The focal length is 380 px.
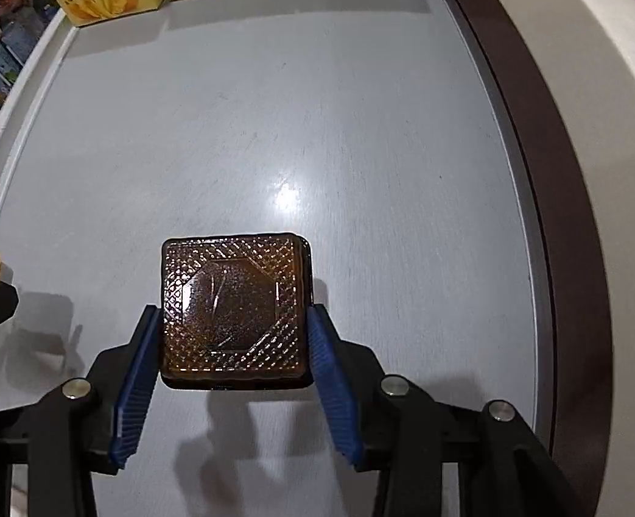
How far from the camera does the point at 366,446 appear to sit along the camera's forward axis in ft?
0.224

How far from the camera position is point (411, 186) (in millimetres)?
193

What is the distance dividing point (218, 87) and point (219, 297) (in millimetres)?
170

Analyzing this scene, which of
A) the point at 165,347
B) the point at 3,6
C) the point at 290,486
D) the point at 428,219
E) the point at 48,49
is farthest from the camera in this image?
the point at 3,6

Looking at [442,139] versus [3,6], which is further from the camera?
[3,6]

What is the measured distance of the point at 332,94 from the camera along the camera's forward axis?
21.5cm

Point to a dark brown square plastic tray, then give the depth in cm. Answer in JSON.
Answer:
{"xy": [235, 311], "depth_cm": 11.0}

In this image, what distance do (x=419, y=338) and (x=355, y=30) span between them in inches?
8.24

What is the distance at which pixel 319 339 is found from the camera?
103mm

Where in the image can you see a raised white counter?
(578,60)

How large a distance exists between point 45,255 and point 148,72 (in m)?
0.154

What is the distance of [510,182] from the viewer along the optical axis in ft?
0.627

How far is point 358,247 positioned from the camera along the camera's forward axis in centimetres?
18.4

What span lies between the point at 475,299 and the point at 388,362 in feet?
0.173

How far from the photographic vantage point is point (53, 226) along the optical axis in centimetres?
19.5

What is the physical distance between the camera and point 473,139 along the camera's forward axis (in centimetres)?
20.1

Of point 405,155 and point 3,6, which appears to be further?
point 3,6

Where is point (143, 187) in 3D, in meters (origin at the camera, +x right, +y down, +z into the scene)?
(-0.101, -0.041, 0.200)

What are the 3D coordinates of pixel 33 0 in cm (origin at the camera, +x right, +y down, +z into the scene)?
(-58.0, -55.8, 48.4)
